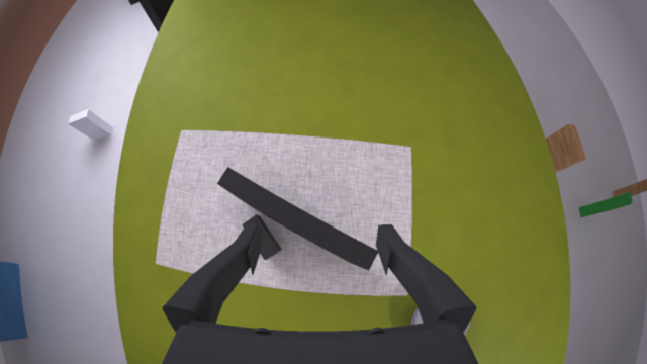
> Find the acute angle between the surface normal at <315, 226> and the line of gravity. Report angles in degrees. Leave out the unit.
0
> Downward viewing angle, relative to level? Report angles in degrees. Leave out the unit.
75
